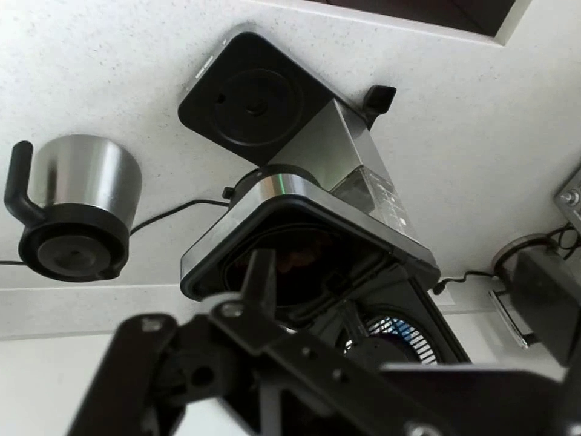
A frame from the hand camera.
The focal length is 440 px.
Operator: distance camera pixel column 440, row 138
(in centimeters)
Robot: around 80.0 cm
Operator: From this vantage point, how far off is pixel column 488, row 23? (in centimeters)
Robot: around 71.5 cm
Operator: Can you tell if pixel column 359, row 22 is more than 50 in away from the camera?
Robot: no
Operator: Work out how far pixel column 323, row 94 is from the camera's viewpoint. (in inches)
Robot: around 25.5 in
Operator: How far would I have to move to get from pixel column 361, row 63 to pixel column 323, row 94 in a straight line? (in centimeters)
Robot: around 7.7 cm
